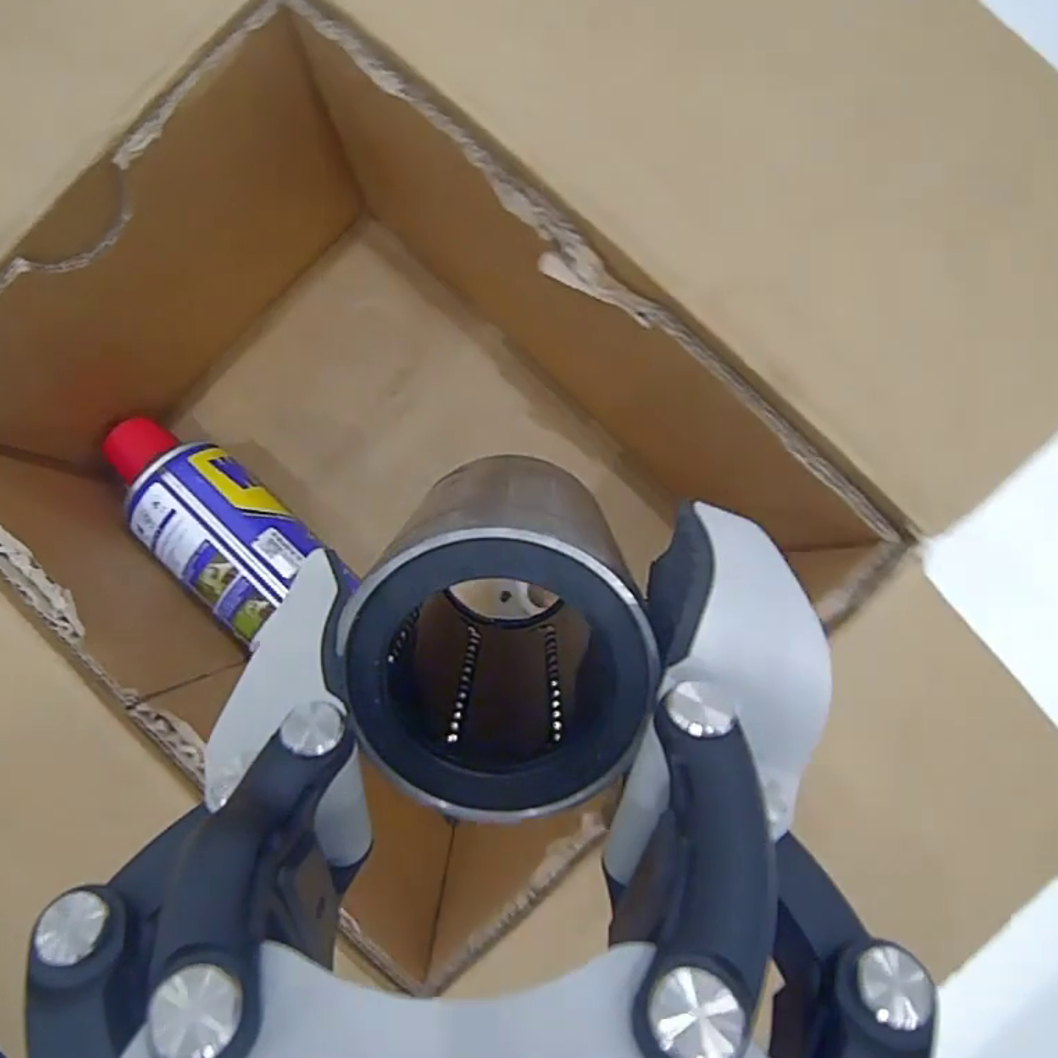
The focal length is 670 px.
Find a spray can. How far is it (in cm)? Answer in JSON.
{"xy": [199, 510], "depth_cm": 32.2}
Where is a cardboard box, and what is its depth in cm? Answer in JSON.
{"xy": [644, 170], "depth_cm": 21.1}
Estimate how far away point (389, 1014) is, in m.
0.059
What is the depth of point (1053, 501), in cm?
35.9
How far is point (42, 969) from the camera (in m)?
0.070
